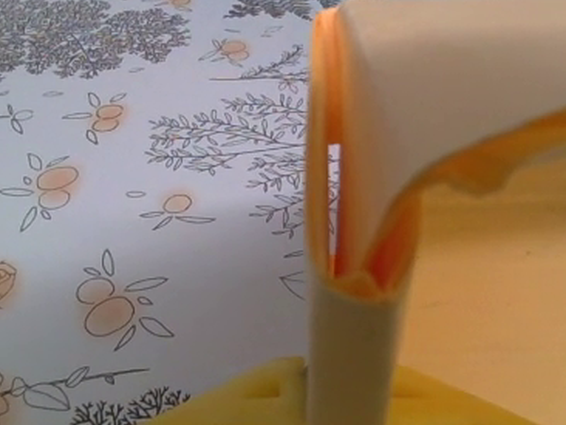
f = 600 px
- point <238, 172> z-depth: 0.198 meters
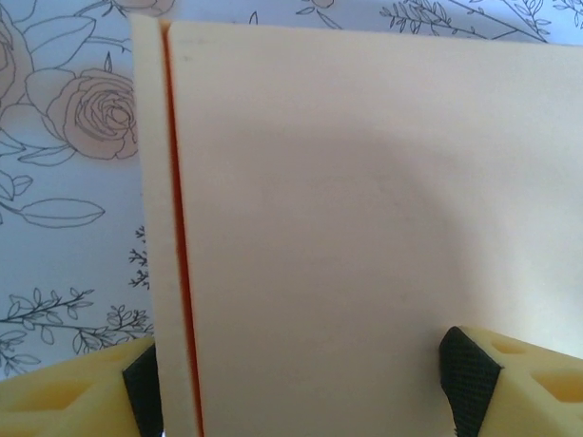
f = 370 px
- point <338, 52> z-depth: 0.084 meters
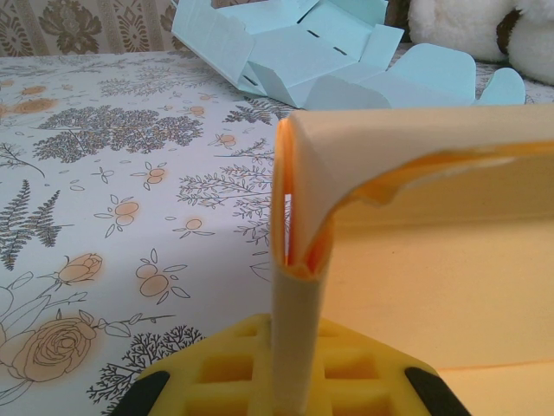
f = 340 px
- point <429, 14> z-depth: 0.380 meters
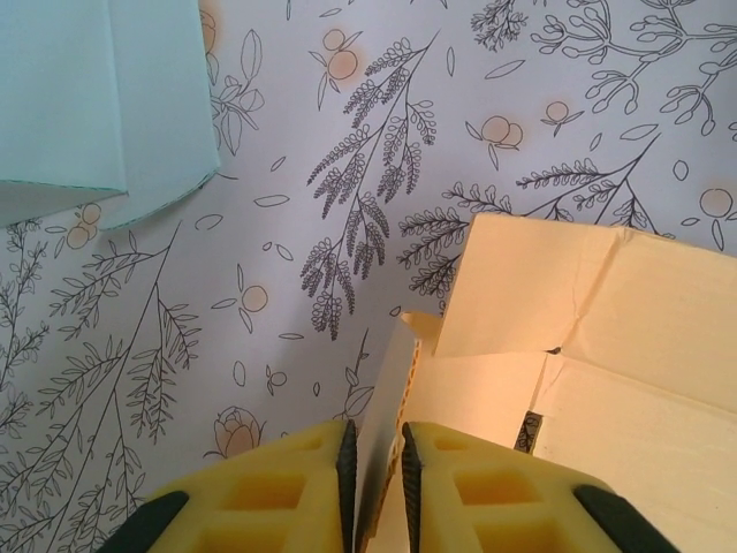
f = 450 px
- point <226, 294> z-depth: 0.157 meters
